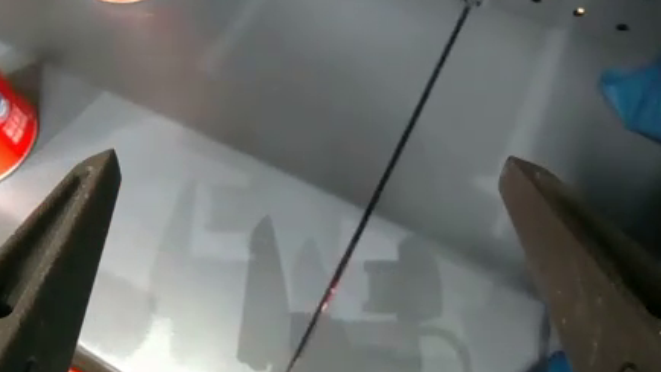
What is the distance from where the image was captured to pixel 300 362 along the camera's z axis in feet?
0.749

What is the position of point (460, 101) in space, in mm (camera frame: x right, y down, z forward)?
(73, -48, 293)

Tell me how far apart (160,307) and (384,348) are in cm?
10.7

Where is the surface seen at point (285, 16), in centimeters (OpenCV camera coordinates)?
(-2.9, -10.7, 31.2)

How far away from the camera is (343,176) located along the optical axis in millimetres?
268

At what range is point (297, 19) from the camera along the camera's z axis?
0.311m

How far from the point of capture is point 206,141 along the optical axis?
0.271 meters

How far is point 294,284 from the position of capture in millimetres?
242

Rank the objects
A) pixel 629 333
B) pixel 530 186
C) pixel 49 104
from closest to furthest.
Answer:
pixel 629 333 → pixel 530 186 → pixel 49 104

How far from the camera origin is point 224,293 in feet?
0.781

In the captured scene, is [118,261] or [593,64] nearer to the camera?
[118,261]

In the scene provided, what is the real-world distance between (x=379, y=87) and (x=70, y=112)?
179 mm

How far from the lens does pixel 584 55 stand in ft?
1.019

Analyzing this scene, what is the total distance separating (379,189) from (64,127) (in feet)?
0.589

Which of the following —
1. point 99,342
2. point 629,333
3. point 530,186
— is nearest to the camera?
point 629,333

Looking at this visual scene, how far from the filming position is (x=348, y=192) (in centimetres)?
26.4

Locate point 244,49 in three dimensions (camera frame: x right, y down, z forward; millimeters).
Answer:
(-53, -83, 299)

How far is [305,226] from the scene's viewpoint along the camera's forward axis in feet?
0.837

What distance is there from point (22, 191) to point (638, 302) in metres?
0.270

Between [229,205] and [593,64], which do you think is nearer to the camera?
[229,205]

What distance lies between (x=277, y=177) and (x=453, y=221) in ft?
0.306

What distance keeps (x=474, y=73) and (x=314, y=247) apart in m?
0.142

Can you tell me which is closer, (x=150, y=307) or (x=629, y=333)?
(x=629, y=333)
